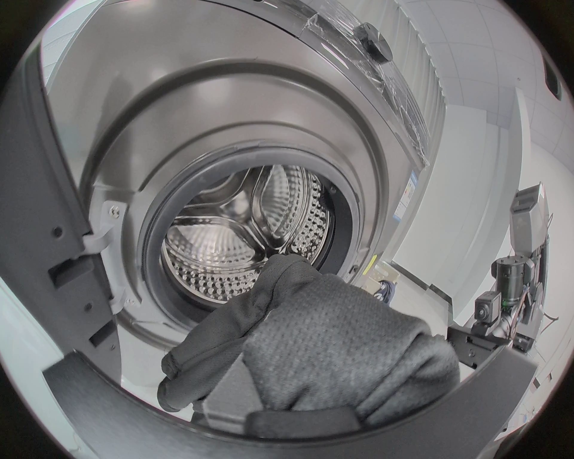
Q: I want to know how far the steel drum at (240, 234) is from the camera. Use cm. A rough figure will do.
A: It's 48 cm away.
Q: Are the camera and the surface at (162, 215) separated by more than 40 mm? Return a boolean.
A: True
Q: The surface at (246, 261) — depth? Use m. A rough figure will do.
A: About 0.55 m.
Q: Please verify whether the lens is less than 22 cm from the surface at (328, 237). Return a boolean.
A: False
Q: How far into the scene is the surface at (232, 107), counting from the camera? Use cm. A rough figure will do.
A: 10 cm from the camera.
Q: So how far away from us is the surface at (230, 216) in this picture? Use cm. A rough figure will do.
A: Maybe 43 cm.
